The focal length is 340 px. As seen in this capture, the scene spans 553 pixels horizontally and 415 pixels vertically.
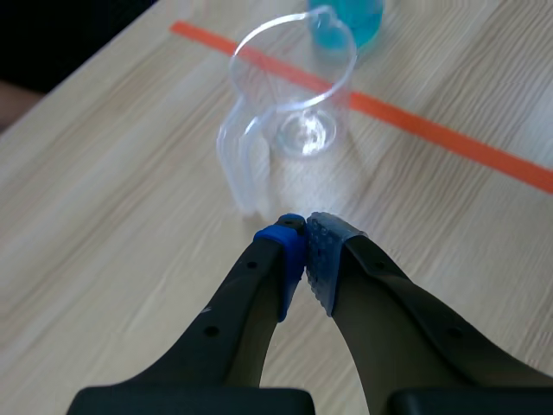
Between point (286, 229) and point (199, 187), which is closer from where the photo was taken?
point (286, 229)

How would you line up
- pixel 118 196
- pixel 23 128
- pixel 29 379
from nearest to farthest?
pixel 29 379
pixel 118 196
pixel 23 128

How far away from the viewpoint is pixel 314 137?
30.3 cm

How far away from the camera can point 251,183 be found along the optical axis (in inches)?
12.03

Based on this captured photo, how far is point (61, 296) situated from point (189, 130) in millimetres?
194

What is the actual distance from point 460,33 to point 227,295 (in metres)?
0.387

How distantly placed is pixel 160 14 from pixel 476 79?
40.2 centimetres

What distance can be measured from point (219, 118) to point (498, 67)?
0.270 m

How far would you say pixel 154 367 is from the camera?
2.13 inches

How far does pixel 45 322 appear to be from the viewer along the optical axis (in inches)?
11.13

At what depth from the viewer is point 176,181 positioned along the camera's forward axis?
0.324 m

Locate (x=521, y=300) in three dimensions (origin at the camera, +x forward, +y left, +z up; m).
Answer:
(0.224, -0.162, -0.057)

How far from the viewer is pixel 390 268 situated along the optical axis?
8.3 centimetres

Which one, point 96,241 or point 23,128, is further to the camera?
point 23,128

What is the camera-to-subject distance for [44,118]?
1.329 feet

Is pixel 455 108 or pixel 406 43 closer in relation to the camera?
pixel 455 108

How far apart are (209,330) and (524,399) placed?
4.9 centimetres

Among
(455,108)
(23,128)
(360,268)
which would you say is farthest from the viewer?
(23,128)

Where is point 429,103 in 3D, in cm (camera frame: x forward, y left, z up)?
(30.9, -13.7, 10.2)

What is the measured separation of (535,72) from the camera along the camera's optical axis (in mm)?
302

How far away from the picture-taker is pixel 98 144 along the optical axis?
367 millimetres

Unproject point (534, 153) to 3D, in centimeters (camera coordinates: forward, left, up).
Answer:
(26.8, -20.4, 4.9)

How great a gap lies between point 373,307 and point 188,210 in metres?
0.251
